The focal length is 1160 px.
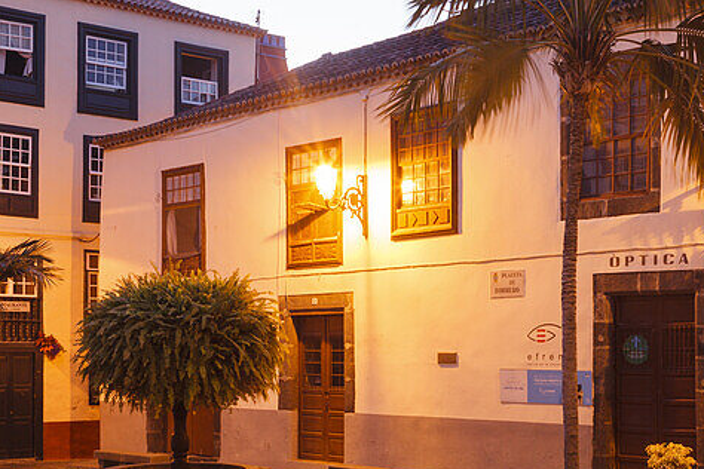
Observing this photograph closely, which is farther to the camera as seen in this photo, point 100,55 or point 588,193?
point 100,55

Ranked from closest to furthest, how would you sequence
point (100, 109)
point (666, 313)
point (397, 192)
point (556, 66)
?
point (556, 66) < point (666, 313) < point (397, 192) < point (100, 109)

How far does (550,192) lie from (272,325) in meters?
5.18

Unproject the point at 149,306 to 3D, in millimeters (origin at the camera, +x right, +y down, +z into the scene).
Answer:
(-2336, 830, 13266)

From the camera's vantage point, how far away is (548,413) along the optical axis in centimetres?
1649

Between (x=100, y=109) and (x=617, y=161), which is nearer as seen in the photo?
(x=617, y=161)

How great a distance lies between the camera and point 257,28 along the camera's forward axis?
2952cm

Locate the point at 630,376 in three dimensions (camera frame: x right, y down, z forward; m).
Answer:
(3.78, 1.93, 16.00)

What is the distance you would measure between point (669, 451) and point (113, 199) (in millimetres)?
14893

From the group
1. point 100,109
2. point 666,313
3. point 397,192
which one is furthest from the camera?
point 100,109

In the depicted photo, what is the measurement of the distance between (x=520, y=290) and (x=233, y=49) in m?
14.4

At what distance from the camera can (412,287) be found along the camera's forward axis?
736 inches

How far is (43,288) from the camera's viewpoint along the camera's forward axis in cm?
2572

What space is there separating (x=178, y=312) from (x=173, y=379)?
0.76 m

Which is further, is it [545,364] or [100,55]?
[100,55]

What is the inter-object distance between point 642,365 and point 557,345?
121 centimetres

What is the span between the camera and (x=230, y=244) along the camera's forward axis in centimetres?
2227

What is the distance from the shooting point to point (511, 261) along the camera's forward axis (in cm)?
1723

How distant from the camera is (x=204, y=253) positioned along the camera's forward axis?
2299cm

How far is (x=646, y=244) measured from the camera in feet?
51.2

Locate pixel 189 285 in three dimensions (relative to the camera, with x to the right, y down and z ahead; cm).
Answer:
(-191, 60, 1354)

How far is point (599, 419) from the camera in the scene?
1594 centimetres

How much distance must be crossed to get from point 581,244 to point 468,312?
86.6 inches
